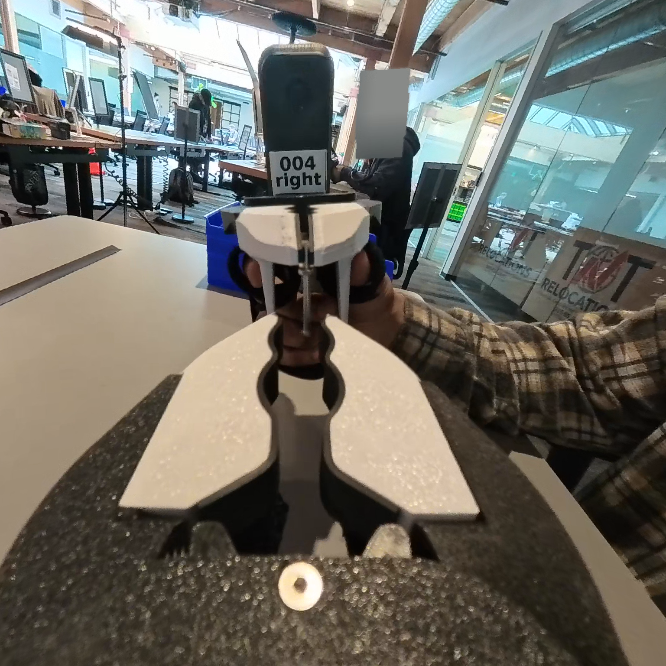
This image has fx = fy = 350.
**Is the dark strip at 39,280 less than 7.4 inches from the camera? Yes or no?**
No.

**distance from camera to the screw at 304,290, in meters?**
0.16 meters.

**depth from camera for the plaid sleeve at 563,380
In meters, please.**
0.33 meters.

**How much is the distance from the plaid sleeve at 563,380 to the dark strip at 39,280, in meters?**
0.60 meters.

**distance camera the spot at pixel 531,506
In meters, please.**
0.07 meters.

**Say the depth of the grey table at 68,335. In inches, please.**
13 inches.

